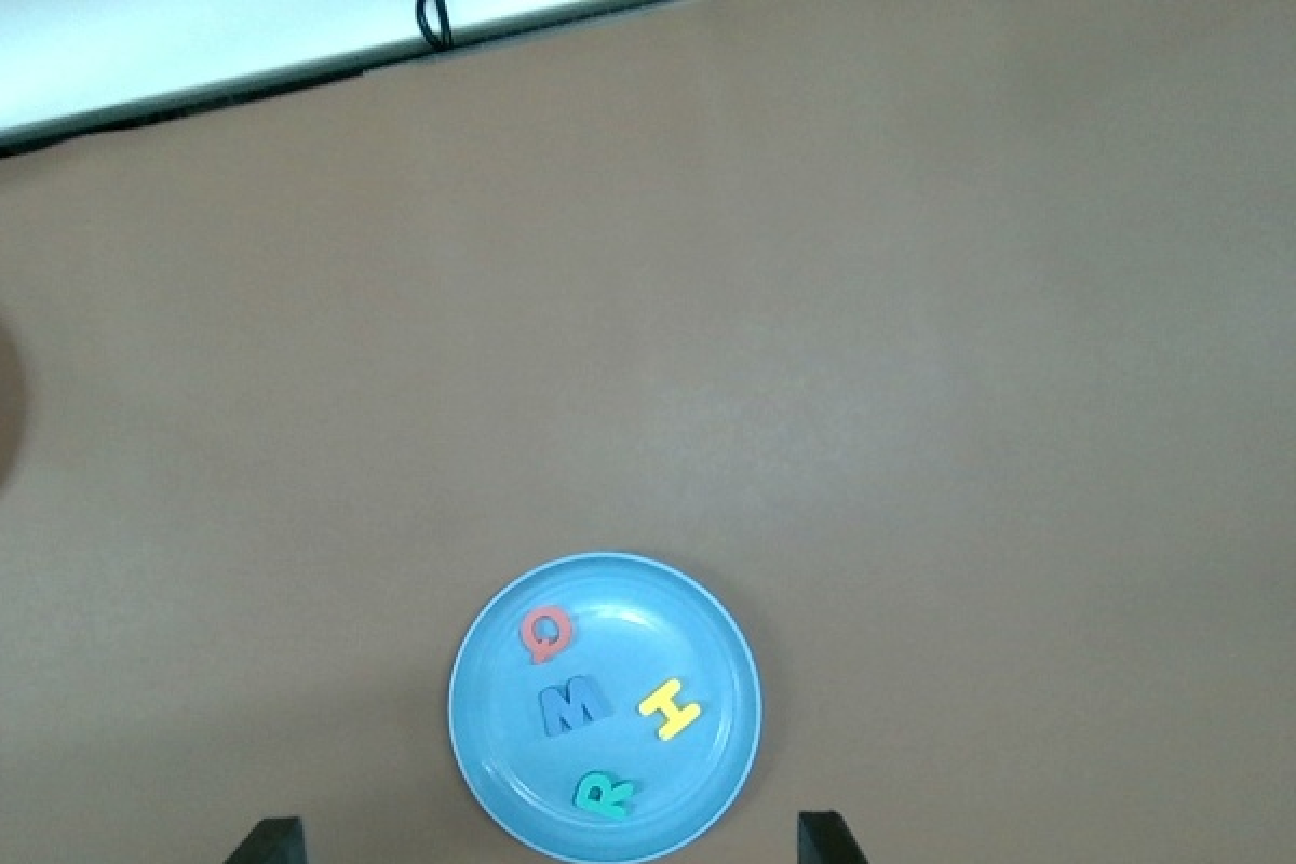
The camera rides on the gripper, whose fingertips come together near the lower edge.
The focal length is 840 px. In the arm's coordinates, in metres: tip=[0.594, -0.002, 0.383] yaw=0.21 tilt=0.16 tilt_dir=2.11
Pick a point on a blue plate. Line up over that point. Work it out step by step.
Blue plate: pixel (608, 700)
Going straight down, the gripper lands at: (619, 632)
Offset right in the image: about -0.007 m
Offset up in the image: about -0.043 m
Image right, in the arm's axes = (cos(yaw), sin(yaw)) = (cos(0.21), sin(0.21)) = (0.978, 0.208)
Image up, in the arm's axes = (-sin(yaw), cos(yaw)) = (-0.208, 0.978)
Move = offset right * image right + offset up * image up = -0.007 * (0.978, 0.208) + (-0.043) * (-0.208, 0.978) = (0.002, -0.044) m
Target = tip + move = (0.594, -0.002) + (0.002, -0.044) = (0.596, -0.046) m
Distance to move = sqrt(0.002^2 + (-0.044)^2) = 0.044 m
Lined up already (within 0.02 m)? 0.044 >= 0.02, so no
